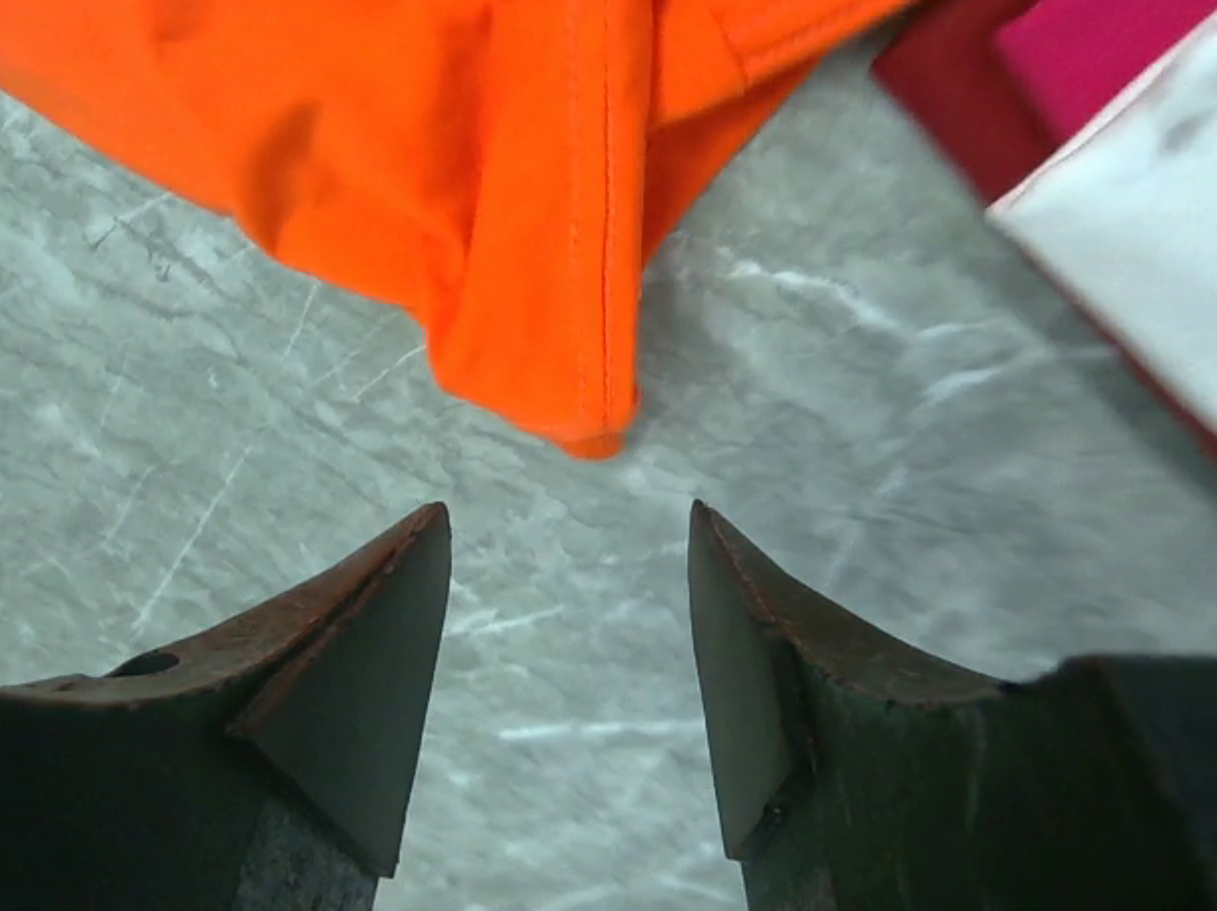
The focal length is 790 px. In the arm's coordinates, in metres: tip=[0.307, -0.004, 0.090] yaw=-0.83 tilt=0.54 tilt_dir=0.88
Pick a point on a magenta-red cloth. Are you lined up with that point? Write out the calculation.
Magenta-red cloth: at (1122, 6)
Going straight down, the gripper lands at: (588, 443)
Offset right in the picture ~ 0.103 m
Offset up in the picture ~ 0.092 m
Picture right, in the arm's axes = (cos(yaw), sin(yaw)) = (cos(-0.83), sin(-0.83)) = (0.675, -0.738)
Picture up, in the arm's axes = (-sin(yaw), cos(yaw)) = (0.738, 0.675)
Move = offset right * picture right + offset up * picture up = 0.103 * (0.675, -0.738) + 0.092 * (0.738, 0.675) = (0.137, -0.014) m
Target = tip + move = (0.307, -0.004) + (0.137, -0.014) = (0.444, -0.018) m
Length of the move = sqrt(0.137**2 + (-0.014)**2) = 0.138 m
Lined up (within 0.02 m)? 0.138 >= 0.02, so no
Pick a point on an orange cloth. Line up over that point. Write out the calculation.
Orange cloth: at (468, 136)
Going straight down, the gripper lands at: (588, 443)
Offset right in the picture ~ -0.030 m
Offset up in the picture ~ 0.071 m
Picture right, in the arm's axes = (cos(yaw), sin(yaw)) = (cos(-0.83), sin(-0.83)) = (0.675, -0.738)
Picture up, in the arm's axes = (-sin(yaw), cos(yaw)) = (0.738, 0.675)
Move = offset right * picture right + offset up * picture up = -0.030 * (0.675, -0.738) + 0.071 * (0.738, 0.675) = (0.032, 0.070) m
Target = tip + move = (0.307, -0.004) + (0.032, 0.070) = (0.339, 0.066) m
Length of the move = sqrt(0.032**2 + 0.070**2) = 0.077 m
Lined up already (within 0.02 m)? 0.077 >= 0.02, so no
